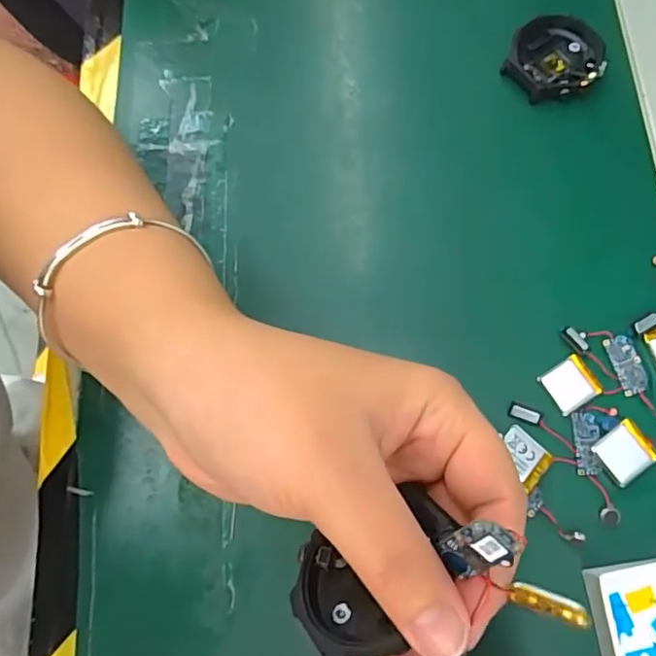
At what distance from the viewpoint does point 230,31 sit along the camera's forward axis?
1.109 ft

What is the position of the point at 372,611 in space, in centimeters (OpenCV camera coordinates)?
(1.4, 8.5, 16.4)

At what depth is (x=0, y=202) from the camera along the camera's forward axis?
0.743 feet

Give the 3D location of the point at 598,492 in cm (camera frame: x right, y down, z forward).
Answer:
(11.8, 7.2, 22.8)

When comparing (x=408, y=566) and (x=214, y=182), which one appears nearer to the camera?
(x=408, y=566)

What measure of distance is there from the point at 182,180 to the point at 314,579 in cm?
21.7

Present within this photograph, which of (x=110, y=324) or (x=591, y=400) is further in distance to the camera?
(x=591, y=400)

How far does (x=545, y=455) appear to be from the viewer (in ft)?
0.77

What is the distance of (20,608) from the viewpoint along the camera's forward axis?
0.27 m

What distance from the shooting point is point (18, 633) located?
26.2 centimetres

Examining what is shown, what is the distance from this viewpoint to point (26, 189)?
228 mm

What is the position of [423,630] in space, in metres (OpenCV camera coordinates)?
(0.024, 0.074, 0.131)

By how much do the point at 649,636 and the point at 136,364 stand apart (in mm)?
219

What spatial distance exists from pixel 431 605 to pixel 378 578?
0.57 inches

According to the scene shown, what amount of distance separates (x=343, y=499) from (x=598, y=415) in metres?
0.16

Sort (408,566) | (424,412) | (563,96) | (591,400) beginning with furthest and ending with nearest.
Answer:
(563,96)
(591,400)
(424,412)
(408,566)

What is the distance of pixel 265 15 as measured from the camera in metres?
0.34

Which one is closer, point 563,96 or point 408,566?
point 408,566

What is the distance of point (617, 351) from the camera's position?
0.25 m

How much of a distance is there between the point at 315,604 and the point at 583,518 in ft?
0.42

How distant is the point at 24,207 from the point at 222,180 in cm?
10.2

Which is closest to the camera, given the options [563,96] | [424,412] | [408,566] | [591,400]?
[408,566]

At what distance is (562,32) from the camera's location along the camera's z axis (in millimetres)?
307
